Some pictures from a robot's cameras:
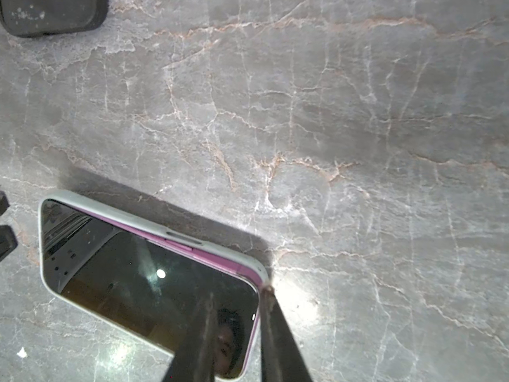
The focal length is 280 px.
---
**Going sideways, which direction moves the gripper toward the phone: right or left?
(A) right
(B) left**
B

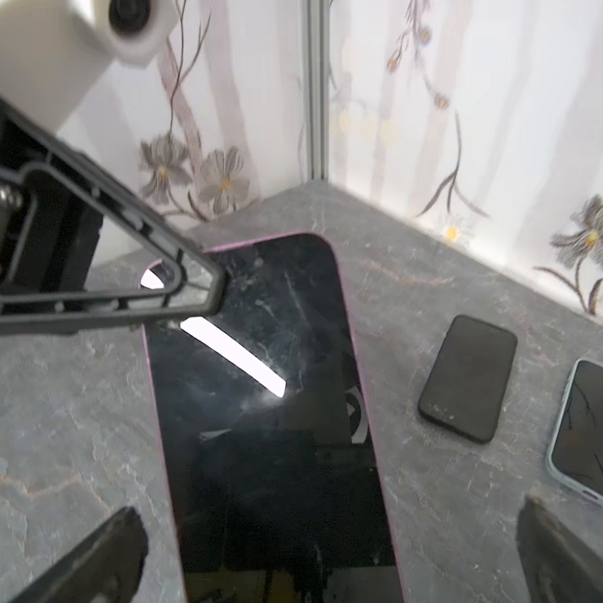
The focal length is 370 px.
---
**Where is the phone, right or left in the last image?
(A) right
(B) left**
A

